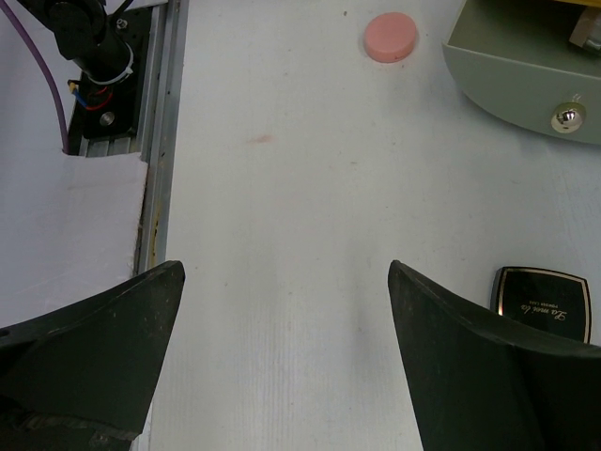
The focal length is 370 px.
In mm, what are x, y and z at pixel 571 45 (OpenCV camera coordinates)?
(246, -168, 330)

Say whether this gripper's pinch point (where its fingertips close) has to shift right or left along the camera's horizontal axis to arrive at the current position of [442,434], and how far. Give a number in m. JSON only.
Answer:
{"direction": "right", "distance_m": 0.044}

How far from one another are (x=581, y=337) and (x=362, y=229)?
0.191m

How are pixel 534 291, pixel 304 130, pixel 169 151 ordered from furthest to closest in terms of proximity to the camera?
pixel 169 151, pixel 304 130, pixel 534 291

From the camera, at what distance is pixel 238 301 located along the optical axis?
1.168 ft

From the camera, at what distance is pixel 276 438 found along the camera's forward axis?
0.313 metres

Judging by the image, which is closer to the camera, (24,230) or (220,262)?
(220,262)

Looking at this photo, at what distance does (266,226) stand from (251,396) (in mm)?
159

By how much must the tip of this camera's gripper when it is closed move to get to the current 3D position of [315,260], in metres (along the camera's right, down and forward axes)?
(0.021, 0.012, 0.203)

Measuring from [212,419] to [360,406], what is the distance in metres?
0.132

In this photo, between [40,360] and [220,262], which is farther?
[220,262]

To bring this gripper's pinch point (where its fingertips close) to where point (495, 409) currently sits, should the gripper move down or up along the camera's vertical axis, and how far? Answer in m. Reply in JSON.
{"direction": "down", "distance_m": 0.018}

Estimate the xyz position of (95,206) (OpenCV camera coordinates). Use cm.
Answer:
(-23.8, -2.9, 42.3)

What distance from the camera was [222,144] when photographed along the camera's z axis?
0.415m

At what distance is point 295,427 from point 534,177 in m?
0.310

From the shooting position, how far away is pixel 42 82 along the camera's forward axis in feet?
1.672

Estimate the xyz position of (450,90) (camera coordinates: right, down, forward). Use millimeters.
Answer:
(155, -145, 378)

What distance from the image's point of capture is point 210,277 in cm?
37.0

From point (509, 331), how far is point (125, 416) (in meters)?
0.103

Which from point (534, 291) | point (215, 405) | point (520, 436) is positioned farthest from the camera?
point (215, 405)

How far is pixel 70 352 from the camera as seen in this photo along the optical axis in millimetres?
78

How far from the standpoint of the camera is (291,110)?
41.0 centimetres

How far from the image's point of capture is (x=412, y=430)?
29.4 cm

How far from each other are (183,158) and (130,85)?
0.136m

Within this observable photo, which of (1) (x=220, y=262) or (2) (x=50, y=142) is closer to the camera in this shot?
(1) (x=220, y=262)

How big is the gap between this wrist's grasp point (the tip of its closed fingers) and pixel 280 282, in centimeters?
20.7

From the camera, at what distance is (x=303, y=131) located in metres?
0.398
